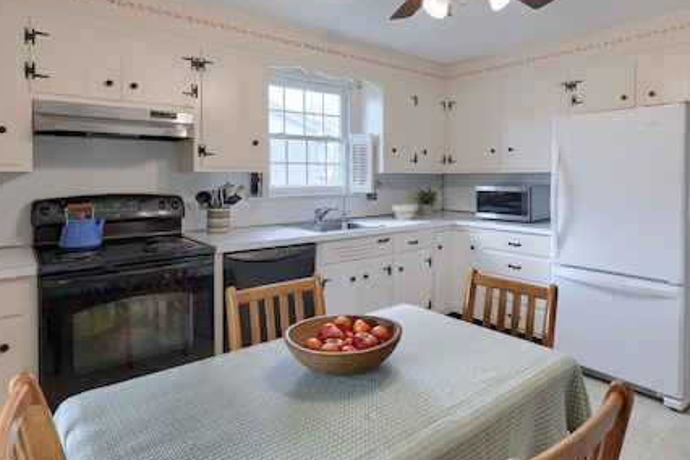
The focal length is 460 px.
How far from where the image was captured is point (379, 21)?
118 inches

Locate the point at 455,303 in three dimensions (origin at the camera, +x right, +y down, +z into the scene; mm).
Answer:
(953, 615, 3850)

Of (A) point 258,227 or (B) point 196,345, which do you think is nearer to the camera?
(B) point 196,345

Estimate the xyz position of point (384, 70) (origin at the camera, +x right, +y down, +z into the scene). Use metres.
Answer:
(0.34, -1.34, 3.70)

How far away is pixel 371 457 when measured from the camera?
955 mm

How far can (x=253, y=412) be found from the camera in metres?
1.15

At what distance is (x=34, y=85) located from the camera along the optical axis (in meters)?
2.30

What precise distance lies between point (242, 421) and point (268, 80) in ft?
8.19

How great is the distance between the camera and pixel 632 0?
248cm

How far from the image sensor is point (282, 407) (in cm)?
116

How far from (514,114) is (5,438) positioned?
365 cm

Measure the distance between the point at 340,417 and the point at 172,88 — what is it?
2.26 metres

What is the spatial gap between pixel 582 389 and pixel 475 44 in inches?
113

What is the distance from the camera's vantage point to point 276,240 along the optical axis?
279 cm

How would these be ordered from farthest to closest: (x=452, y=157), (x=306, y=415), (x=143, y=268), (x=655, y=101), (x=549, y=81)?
(x=452, y=157)
(x=549, y=81)
(x=655, y=101)
(x=143, y=268)
(x=306, y=415)

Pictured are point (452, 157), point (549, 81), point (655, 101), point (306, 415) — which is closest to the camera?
point (306, 415)

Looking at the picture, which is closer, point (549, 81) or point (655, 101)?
point (655, 101)

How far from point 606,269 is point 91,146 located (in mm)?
3129

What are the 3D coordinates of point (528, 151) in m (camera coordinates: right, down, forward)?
(1.49, -0.64, 3.54)

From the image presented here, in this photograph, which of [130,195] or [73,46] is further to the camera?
[130,195]

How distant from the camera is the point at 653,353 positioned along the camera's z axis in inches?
99.2

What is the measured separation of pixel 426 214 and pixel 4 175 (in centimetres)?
314

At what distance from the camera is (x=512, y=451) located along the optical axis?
114cm
